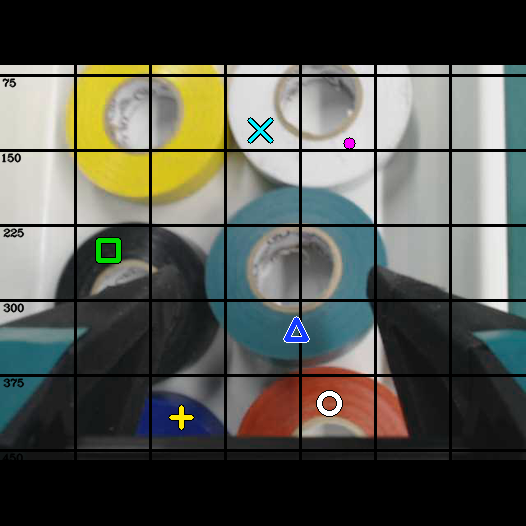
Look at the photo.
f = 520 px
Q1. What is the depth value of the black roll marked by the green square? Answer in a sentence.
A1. Along the camera's viewing axis, the black roll marked by the green square is 22.1 centimetres out.

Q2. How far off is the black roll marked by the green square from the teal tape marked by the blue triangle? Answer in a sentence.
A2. The Euclidean distance from the teal tape marked by the blue triangle to the black roll marked by the green square measures 8.6 centimetres.

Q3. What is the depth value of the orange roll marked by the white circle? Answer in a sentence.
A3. In camera coordinates, the orange roll marked by the white circle has a depth of 20.2 centimetres.

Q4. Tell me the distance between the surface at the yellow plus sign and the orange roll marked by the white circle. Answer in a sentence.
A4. The distance separating the surface at the yellow plus sign and the orange roll marked by the white circle is roughly 6.0 centimetres.

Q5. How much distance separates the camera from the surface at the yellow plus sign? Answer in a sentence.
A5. The surface at the yellow plus sign is at a depth of 21.1 centimetres.

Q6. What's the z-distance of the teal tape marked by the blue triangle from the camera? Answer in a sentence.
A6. The z-distance from the camera to the teal tape marked by the blue triangle is 20.7 centimetres.

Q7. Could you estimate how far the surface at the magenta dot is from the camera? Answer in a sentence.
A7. The z-distance from the camera to the surface at the magenta dot is 21.1 centimetres.

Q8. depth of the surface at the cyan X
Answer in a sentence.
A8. The surface at the cyan X lies at roughly 21.6 centimetres from the camera.

